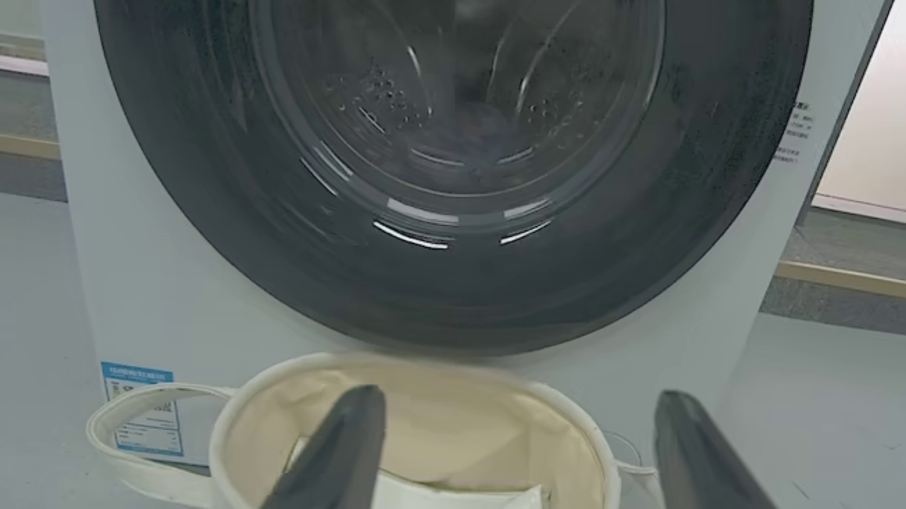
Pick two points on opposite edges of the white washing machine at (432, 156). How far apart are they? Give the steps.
Actual span ≈ 60.1 cm
Opposite edges: (63, 156), (823, 156)
Span in the image = 823 - 63 = 760 px
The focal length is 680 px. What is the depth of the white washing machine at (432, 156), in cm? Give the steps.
Distance from the camera = focal length * actual span / span in the image = 680 * 60.1 / 760 = 53.8 cm
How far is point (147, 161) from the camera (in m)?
0.500
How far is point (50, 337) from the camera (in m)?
0.897
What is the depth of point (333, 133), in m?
0.546
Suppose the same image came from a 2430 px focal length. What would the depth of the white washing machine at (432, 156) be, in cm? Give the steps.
Distance from the camera = focal length * actual span / span in the image = 2430 * 60.1 / 760 = 192.2 cm
